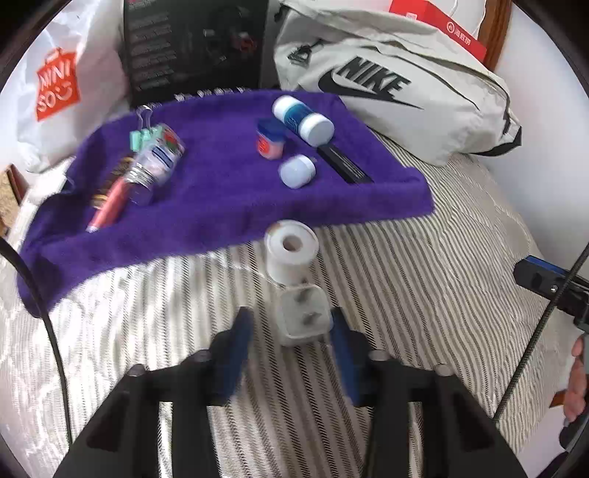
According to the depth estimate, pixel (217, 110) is 233 mm from the camera.
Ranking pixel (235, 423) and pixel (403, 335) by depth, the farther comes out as pixel (403, 335).
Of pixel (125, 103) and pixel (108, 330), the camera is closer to pixel (108, 330).
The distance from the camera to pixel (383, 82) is 207 mm.
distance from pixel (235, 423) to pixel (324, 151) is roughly 236 mm
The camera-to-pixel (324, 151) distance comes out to 209 mm.
